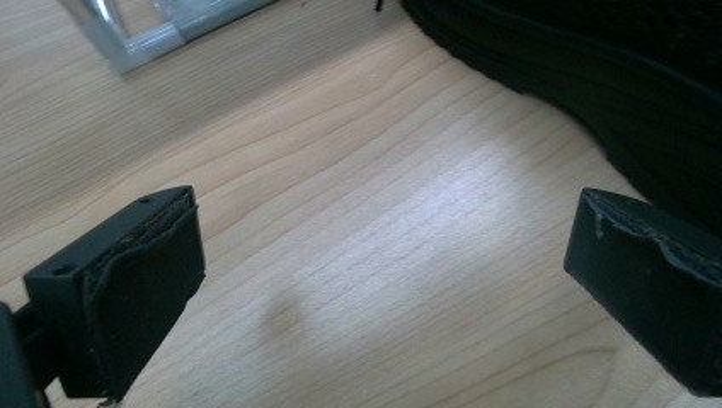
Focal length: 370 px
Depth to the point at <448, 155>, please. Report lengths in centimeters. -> 14.0 centimeters.
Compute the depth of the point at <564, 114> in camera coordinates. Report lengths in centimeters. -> 14.3 centimeters.
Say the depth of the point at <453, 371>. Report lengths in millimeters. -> 108 millimeters.
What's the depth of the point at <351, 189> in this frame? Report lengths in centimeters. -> 13.7 centimeters.
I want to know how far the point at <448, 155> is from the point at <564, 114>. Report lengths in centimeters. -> 4.9 centimeters.
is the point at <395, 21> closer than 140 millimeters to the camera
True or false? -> False.
